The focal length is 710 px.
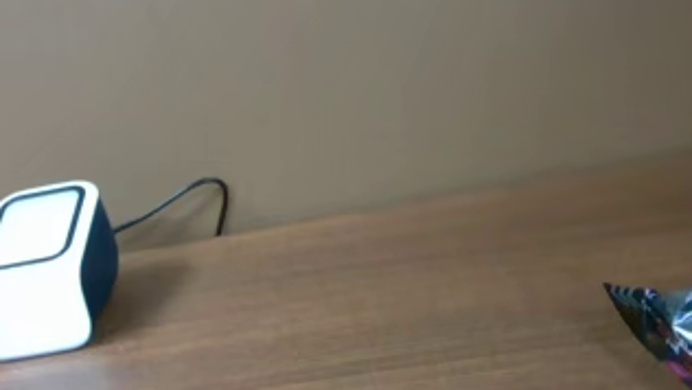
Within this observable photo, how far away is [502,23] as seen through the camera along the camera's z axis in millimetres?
590

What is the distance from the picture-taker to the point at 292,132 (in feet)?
2.055

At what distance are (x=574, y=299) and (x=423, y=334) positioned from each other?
10.0 centimetres

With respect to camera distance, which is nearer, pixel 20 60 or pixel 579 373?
pixel 579 373

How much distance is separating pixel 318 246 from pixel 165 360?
165 millimetres

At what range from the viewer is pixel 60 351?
1.687 ft

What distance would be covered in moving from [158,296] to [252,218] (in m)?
0.128

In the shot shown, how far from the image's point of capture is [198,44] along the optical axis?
59.6 centimetres

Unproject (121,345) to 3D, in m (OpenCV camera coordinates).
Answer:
(-0.160, 0.107, 0.507)

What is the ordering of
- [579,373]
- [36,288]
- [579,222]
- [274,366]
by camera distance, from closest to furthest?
[579,373] < [274,366] < [36,288] < [579,222]

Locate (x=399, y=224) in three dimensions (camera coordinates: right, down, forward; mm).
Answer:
(45, 25, 596)

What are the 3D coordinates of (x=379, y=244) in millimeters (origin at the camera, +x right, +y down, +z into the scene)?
(28, 40, 569)

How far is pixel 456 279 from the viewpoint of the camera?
1.640 feet

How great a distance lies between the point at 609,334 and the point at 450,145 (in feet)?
0.860

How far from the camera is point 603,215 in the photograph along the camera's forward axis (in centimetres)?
54.4

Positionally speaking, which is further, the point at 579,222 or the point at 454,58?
the point at 454,58

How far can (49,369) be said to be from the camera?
0.495 m

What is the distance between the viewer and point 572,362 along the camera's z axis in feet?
1.291

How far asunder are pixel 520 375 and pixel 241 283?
244 millimetres

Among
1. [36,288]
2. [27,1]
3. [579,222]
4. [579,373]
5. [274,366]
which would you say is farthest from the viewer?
[27,1]

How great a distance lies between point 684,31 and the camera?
59.3 centimetres

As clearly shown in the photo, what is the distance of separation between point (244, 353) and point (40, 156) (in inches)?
11.74

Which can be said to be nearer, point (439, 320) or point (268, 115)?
point (439, 320)
